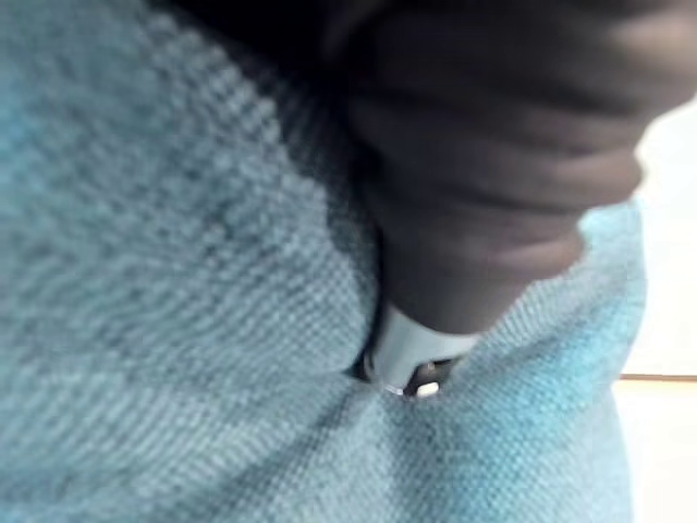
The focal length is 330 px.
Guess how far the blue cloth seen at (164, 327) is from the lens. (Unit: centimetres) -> 4.9
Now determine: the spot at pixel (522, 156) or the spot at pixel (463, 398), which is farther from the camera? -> spot at pixel (463, 398)
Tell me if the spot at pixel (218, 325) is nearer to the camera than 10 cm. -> yes
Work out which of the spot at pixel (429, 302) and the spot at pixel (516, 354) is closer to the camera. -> spot at pixel (429, 302)
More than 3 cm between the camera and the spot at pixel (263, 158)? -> yes
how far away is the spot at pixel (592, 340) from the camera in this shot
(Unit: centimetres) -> 9.1
